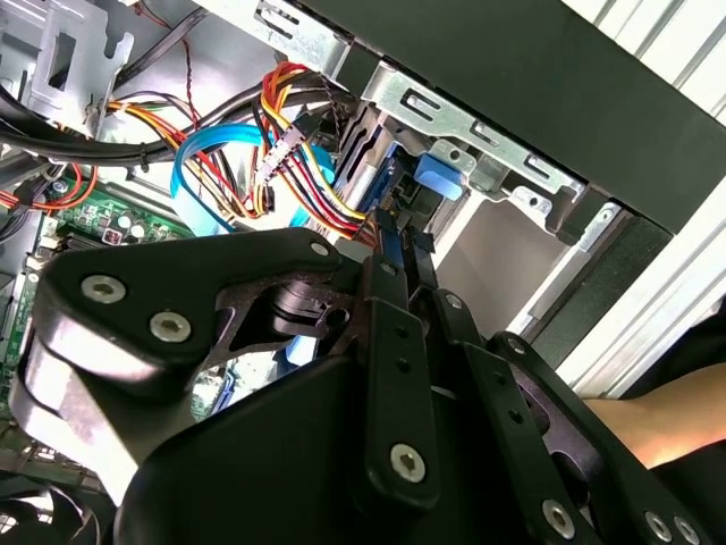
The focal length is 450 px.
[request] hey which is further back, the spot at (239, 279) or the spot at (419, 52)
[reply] The spot at (419, 52) is further.
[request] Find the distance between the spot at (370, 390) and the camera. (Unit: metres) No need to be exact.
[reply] Estimated at 0.08 m.
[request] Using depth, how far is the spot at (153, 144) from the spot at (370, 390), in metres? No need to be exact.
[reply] About 0.22 m apart.
